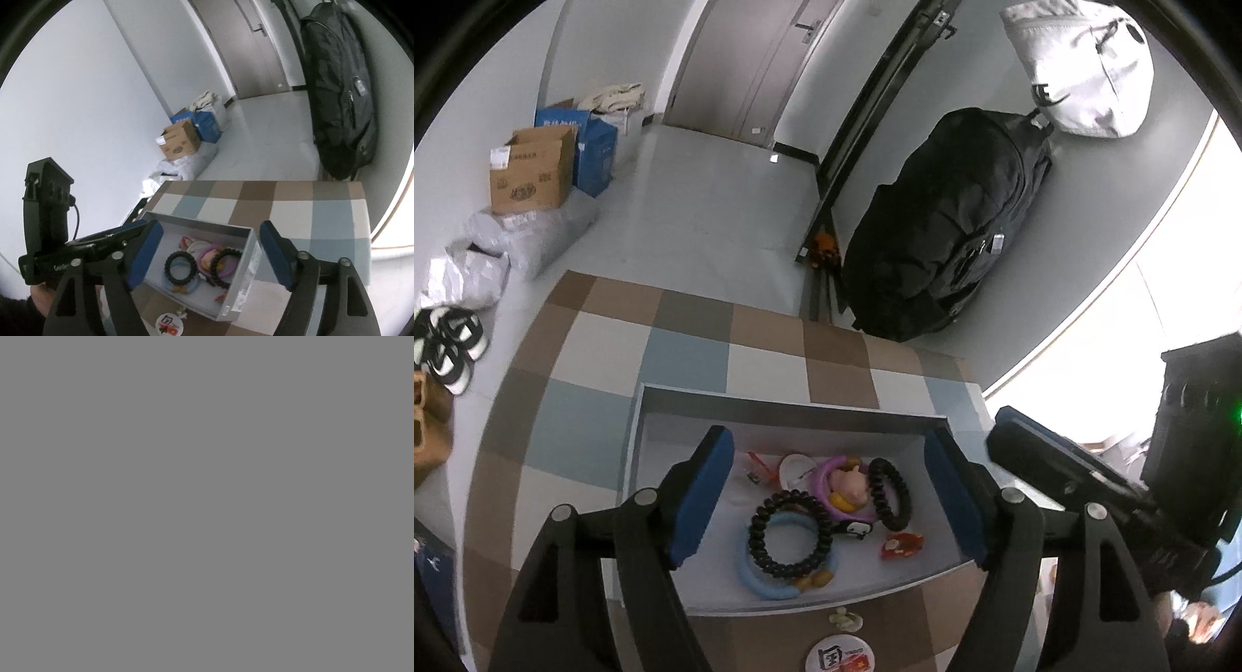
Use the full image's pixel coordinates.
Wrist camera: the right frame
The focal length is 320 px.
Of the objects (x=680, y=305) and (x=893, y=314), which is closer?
(x=680, y=305)

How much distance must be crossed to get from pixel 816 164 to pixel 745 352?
2.313 meters

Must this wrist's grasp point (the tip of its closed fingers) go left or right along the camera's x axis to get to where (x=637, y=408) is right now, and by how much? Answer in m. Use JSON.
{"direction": "left", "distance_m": 0.079}

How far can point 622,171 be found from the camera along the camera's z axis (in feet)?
3.360

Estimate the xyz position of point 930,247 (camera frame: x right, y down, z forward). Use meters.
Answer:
(0.149, -0.152, 0.425)

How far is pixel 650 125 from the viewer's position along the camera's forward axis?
1.552 m

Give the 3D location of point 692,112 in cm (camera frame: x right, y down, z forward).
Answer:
(-94.7, -168.4, 162.0)

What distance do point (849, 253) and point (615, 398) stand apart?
53.7cm

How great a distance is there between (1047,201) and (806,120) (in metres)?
2.071

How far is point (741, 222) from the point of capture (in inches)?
45.75

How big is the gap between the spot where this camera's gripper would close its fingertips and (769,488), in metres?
0.072

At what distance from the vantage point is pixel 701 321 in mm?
240

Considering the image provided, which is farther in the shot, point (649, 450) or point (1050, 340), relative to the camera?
point (1050, 340)

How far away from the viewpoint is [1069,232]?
328 millimetres

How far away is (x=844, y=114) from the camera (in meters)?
1.785

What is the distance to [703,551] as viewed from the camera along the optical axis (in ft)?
0.448

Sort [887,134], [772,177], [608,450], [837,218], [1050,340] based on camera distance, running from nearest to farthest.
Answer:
1. [608,450]
2. [1050,340]
3. [887,134]
4. [837,218]
5. [772,177]

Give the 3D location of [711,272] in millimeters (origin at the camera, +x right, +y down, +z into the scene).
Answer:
(-352, -247, 915)

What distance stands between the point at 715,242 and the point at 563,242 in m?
0.525

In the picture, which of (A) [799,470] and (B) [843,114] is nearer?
(A) [799,470]

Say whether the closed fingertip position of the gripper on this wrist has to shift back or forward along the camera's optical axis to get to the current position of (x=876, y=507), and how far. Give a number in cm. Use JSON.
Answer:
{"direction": "forward", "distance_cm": 4.3}

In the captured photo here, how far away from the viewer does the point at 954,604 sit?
6.48 inches

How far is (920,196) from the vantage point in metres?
0.427

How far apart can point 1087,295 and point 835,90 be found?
218.0cm

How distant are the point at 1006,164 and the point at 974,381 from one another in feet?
0.952

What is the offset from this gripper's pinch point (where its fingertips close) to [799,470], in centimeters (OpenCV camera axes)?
(-1.6, 3.7, 5.5)

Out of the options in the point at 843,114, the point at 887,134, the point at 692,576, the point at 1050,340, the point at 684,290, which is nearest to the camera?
the point at 692,576
